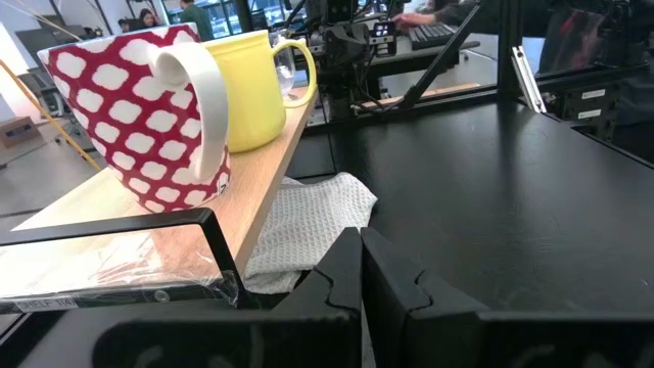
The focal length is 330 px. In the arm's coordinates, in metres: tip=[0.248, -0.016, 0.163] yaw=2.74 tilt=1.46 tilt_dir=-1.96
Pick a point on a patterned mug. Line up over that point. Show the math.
Patterned mug: at (137, 80)
Spot straight below the gripper: below the image
Gap right in the image: about -0.098 m
Gap up in the image: about 0.082 m
Image right, in the arm's axes = (cos(yaw), sin(yaw)) = (cos(2.74), sin(2.74)) = (-0.920, 0.391)
Image up, in the arm's axes = (-sin(yaw), cos(yaw)) = (-0.391, -0.920)
Move = gap right * image right + gap up * image up = -0.098 * (-0.920, 0.391) + 0.082 * (-0.391, -0.920) = (0.058, -0.114) m
New position = tip + move = (0.248, -0.016) + (0.058, -0.114) = (0.306, -0.130) m
Length of the move = sqrt(0.058^2 + (-0.114)^2) = 0.128 m
Already lined up (within 0.02 m)? 0.128 >= 0.02, so no
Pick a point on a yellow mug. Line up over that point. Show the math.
Yellow mug: at (243, 54)
Spot straight below the gripper: below the image
Gap right in the image: about -0.065 m
Gap up in the image: about 0.177 m
Image right, in the arm's axes = (cos(yaw), sin(yaw)) = (cos(2.74), sin(2.74)) = (-0.920, 0.391)
Image up, in the arm's axes = (-sin(yaw), cos(yaw)) = (-0.391, -0.920)
Move = gap right * image right + gap up * image up = -0.065 * (-0.920, 0.391) + 0.177 * (-0.391, -0.920) = (-0.009, -0.188) m
New position = tip + move = (0.248, -0.016) + (-0.009, -0.188) = (0.239, -0.204) m
Length of the move = sqrt((-0.009)^2 + (-0.188)^2) = 0.188 m
Already lined up (within 0.02 m)? 0.188 >= 0.02, so no
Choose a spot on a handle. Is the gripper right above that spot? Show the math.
Handle: at (298, 44)
Spot straight below the gripper: below the image
Gap right in the image: about -0.028 m
Gap up in the image: about 0.229 m
Image right, in the arm's axes = (cos(yaw), sin(yaw)) = (cos(2.74), sin(2.74)) = (-0.920, 0.391)
Image up, in the arm's axes = (-sin(yaw), cos(yaw)) = (-0.391, -0.920)
Move = gap right * image right + gap up * image up = -0.028 * (-0.920, 0.391) + 0.229 * (-0.391, -0.920) = (-0.064, -0.222) m
New position = tip + move = (0.248, -0.016) + (-0.064, -0.222) = (0.184, -0.238) m
Length of the move = sqrt((-0.064)^2 + (-0.222)^2) = 0.231 m
Lined up (within 0.02 m)? 0.231 >= 0.02, so no
